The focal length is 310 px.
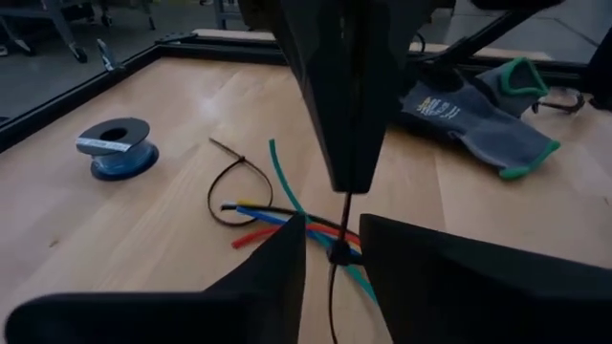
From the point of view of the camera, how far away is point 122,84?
479 mm

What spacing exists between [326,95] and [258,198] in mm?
210

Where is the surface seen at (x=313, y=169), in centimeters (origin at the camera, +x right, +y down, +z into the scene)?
(0.5, -0.5, 31.9)

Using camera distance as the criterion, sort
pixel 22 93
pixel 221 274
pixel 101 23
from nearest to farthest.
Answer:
pixel 221 274
pixel 22 93
pixel 101 23

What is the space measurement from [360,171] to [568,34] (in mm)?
4037

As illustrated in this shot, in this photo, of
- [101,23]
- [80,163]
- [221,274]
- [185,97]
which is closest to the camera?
[221,274]

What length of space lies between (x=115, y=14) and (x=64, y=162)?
14.909 ft

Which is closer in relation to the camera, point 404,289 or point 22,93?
point 404,289

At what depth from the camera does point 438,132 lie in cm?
34.2

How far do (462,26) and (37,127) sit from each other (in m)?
3.679

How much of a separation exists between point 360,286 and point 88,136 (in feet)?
0.967

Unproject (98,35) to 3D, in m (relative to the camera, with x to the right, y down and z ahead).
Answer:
(-2.180, -1.451, 3.196)

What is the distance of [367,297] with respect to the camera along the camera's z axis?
21.2 cm

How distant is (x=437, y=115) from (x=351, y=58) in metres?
0.295

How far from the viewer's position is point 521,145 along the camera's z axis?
31.6 centimetres

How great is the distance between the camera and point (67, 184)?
0.300 m

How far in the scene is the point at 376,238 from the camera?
91 mm

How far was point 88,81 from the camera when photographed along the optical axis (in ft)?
1.474

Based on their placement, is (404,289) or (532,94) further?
(532,94)

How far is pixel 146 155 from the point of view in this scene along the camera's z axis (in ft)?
1.053

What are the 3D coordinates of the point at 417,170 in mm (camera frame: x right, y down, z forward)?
(112, -4, 318)

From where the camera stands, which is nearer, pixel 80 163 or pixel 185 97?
pixel 80 163

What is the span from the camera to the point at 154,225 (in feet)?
0.855
